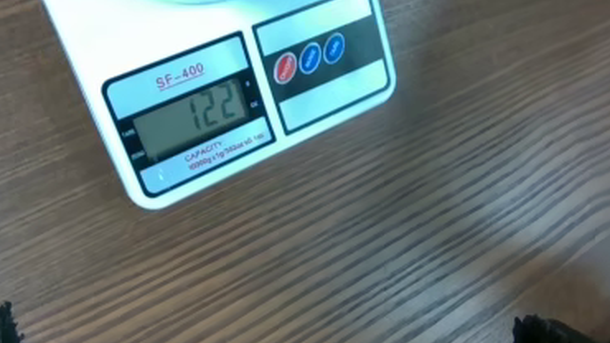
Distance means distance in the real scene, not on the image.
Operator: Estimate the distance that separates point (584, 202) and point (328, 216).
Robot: 20.8 cm
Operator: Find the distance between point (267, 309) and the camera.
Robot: 28.6 cm
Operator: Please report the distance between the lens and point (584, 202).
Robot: 39.0 cm
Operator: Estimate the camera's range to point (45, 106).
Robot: 22.7 cm
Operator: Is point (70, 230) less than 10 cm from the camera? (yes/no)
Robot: no
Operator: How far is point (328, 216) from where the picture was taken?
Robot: 29.7 cm
